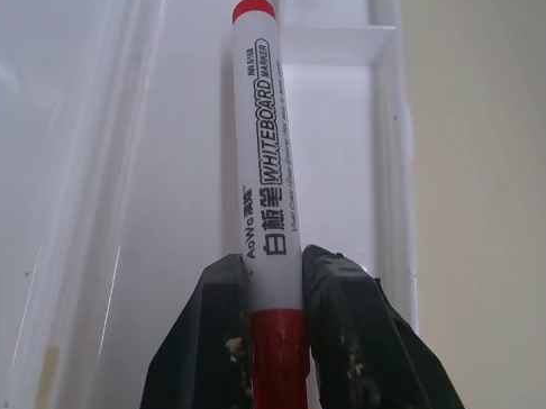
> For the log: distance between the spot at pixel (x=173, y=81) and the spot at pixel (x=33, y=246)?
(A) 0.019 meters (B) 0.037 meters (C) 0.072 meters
C
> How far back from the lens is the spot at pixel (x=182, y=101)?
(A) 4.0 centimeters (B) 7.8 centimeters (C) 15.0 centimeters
C
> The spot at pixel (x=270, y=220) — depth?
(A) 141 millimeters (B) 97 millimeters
B
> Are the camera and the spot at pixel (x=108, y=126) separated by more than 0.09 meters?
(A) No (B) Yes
B
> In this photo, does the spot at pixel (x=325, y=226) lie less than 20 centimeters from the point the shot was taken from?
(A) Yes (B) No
A
